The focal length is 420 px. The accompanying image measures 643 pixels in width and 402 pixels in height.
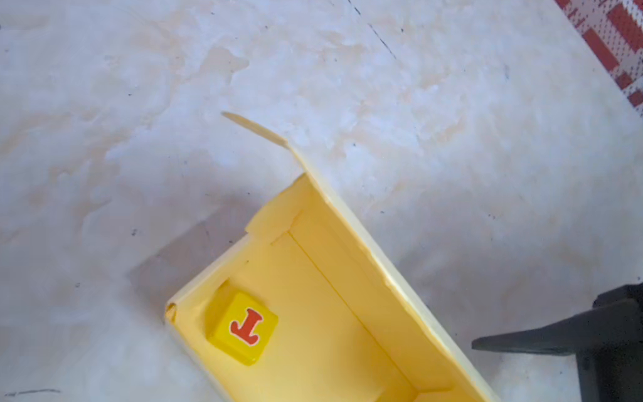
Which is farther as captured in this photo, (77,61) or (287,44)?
(287,44)

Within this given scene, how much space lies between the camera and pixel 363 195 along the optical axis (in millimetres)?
339

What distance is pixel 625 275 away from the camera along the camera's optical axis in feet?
1.43

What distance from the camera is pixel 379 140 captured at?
1.219 feet

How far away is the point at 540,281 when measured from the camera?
1.249 ft

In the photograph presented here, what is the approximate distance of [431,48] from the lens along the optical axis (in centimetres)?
45.3

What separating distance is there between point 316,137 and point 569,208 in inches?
11.13

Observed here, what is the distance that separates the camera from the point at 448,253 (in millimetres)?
351

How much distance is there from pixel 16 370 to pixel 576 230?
0.47 m

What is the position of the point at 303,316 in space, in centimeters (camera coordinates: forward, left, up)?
(27.7, 1.1, -7.2)

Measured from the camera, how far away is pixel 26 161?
0.25 m

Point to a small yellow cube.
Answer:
(242, 329)

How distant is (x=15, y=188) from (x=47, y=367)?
9.7cm

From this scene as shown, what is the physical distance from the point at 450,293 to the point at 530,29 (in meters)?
0.39

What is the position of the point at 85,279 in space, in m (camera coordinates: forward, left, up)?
(0.235, 0.133, -0.042)

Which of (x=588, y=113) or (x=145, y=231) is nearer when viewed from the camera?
(x=145, y=231)

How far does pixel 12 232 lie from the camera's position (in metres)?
0.23

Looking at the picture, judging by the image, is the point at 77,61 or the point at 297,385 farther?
the point at 77,61
